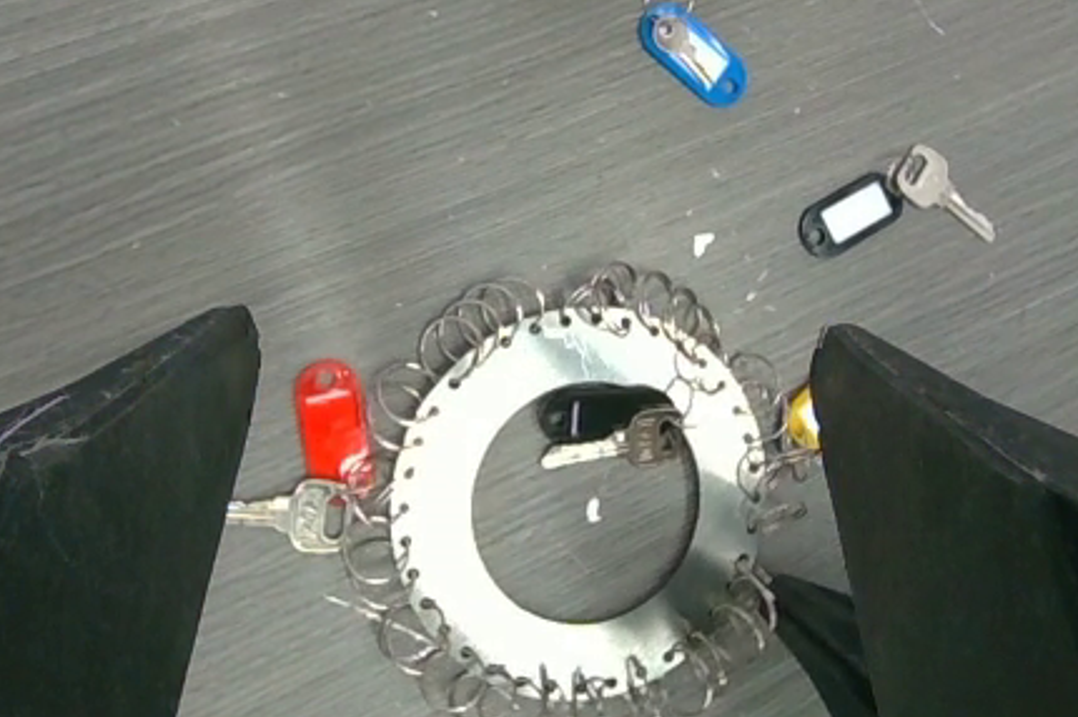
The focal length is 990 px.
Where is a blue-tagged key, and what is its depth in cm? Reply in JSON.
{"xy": [678, 41], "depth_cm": 37.3}
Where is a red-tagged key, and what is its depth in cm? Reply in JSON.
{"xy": [332, 412], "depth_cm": 32.8}
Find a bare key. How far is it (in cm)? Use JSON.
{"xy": [923, 181], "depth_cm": 40.2}
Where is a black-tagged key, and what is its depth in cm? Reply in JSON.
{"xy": [861, 206], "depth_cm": 39.0}
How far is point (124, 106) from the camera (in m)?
0.321
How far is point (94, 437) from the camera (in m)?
0.097
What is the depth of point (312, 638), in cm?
32.4
